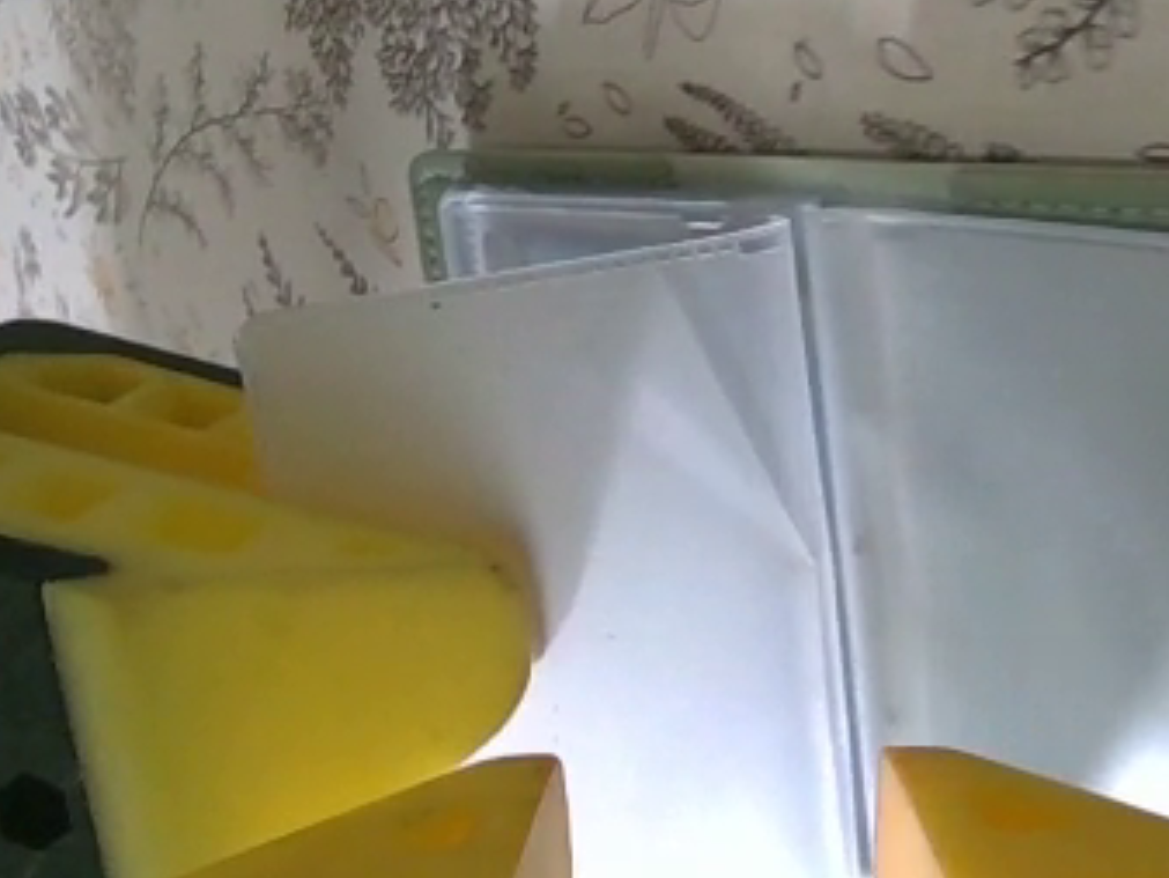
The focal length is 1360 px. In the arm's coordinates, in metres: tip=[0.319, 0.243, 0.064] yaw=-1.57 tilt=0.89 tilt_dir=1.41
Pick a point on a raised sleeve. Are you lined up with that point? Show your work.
Raised sleeve: pixel (626, 477)
Going straight down, the gripper lands at: (1104, 598)
Offset right in the image ≈ -0.030 m
Offset up in the image ≈ 0.010 m
Image right, in the arm's axes = (cos(yaw), sin(yaw)) = (cos(-1.57), sin(-1.57)) = (0.001, -1.000)
Image up, in the arm's axes = (-sin(yaw), cos(yaw)) = (1.000, 0.001)
Move = offset right × image right + offset up × image up = -0.030 × (0.001, -1.000) + 0.010 × (1.000, 0.001) = (0.010, 0.030) m
Target = tip + move = (0.319, 0.243) + (0.010, 0.030) = (0.329, 0.273) m
Length of the move = √(0.010² + 0.030²) = 0.032 m
Lined up (within 0.02 m)? 0.032 ≥ 0.02, so no
